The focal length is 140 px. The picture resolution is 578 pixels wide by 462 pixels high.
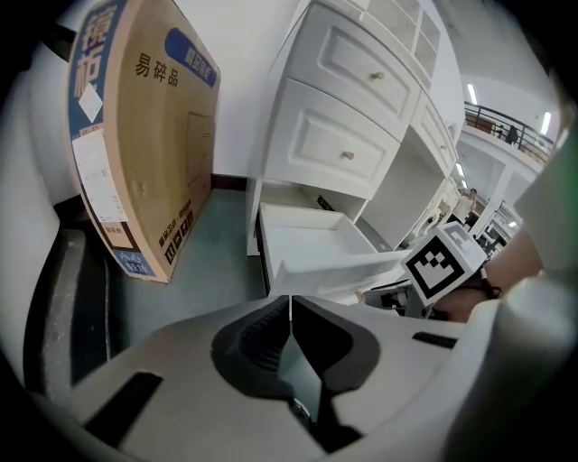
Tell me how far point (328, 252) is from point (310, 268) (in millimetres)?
293

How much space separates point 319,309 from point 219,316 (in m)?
0.063

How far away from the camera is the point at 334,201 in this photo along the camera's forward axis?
61.1cm

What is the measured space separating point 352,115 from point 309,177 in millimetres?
186

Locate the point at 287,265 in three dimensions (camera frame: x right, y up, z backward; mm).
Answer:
(-3, -38, -154)

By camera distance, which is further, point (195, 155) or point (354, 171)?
point (195, 155)

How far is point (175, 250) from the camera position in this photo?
1.202 feet

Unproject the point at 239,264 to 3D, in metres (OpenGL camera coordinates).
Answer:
(-0.174, -0.112, -0.446)

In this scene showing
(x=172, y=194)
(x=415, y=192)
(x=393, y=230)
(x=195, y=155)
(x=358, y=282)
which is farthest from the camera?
(x=393, y=230)

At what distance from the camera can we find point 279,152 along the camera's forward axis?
27.2 centimetres

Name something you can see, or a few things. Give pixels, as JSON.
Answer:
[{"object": "white dressing table", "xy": [347, 99]}, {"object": "tall cardboard box", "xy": [145, 134]}]

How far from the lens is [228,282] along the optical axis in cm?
38.5

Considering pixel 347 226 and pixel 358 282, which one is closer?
pixel 358 282

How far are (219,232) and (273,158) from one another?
0.398 m

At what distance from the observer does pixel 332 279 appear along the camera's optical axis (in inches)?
7.47

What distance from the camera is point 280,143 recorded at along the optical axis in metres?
0.260

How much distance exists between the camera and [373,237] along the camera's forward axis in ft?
2.961

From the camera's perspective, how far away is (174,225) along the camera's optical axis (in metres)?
0.355
